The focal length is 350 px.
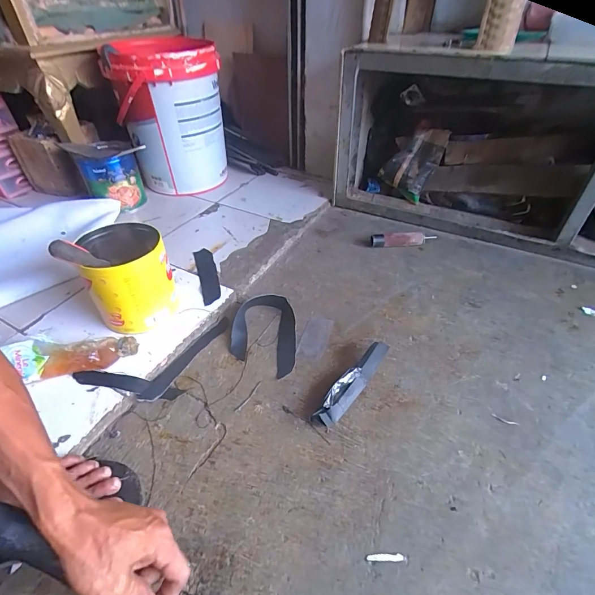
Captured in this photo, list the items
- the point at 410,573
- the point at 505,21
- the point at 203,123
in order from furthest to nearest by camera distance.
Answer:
1. the point at 203,123
2. the point at 505,21
3. the point at 410,573

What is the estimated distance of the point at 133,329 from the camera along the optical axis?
645 millimetres

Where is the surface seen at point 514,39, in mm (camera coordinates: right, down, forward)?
(473, -563, 756)

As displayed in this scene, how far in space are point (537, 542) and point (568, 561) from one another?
0.032m

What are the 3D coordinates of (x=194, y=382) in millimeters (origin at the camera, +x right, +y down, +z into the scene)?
(-176, 146, 592)

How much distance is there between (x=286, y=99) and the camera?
3.543 feet

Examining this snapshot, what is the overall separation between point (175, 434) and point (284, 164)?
95.9cm

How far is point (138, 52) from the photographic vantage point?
0.814 meters

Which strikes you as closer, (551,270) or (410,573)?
(410,573)

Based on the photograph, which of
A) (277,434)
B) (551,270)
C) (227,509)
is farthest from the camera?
(551,270)

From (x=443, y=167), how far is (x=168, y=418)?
90.1 centimetres

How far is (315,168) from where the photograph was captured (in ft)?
3.815

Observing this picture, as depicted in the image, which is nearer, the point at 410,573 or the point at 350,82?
the point at 410,573

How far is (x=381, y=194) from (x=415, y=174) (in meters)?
0.109

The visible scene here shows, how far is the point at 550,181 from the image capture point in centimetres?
83.5

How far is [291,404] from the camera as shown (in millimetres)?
556

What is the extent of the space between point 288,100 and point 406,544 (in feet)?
3.699

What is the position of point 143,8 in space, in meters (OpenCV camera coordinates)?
(-0.460, -0.863, 1.035)

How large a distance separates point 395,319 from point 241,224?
500 mm

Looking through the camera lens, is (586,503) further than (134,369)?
No

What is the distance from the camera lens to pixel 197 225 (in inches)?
36.99

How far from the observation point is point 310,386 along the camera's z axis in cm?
58.1

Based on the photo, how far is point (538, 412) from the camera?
1.765 feet
